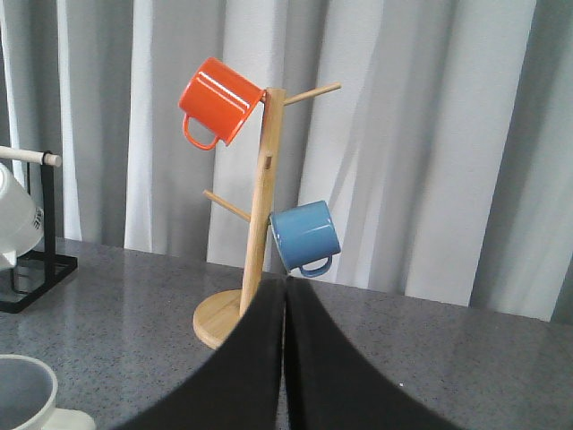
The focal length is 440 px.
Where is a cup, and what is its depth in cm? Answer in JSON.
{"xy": [303, 228], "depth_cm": 49.3}
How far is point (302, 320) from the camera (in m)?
0.09
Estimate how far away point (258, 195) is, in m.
0.50
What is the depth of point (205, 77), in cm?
44.8
